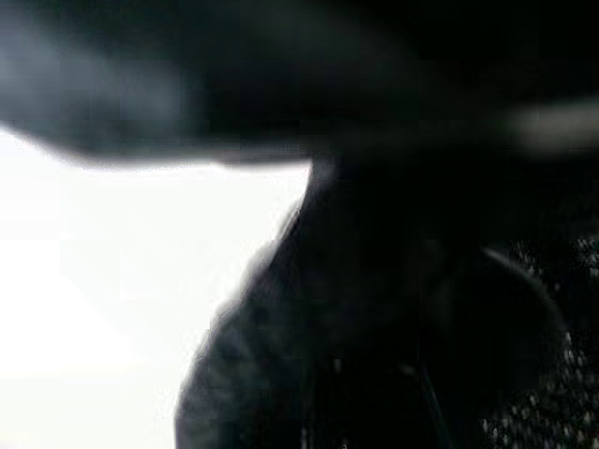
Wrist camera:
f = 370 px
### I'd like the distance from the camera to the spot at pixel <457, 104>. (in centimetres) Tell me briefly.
The spot at pixel <457, 104> has a depth from the camera of 6.2 cm.

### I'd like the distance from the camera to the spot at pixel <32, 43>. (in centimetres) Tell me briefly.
The spot at pixel <32, 43> has a depth from the camera of 6.2 cm.

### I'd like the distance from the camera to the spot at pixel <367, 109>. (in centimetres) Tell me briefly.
The spot at pixel <367, 109> has a depth from the camera of 6.2 cm.

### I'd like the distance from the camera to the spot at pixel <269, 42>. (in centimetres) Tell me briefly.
The spot at pixel <269, 42> has a depth from the camera of 5.8 cm.

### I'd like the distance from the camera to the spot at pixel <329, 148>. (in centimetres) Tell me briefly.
The spot at pixel <329, 148> has a depth from the camera of 6.8 cm.

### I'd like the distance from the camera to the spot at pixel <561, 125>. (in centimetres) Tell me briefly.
The spot at pixel <561, 125> has a depth from the camera of 6.6 cm.

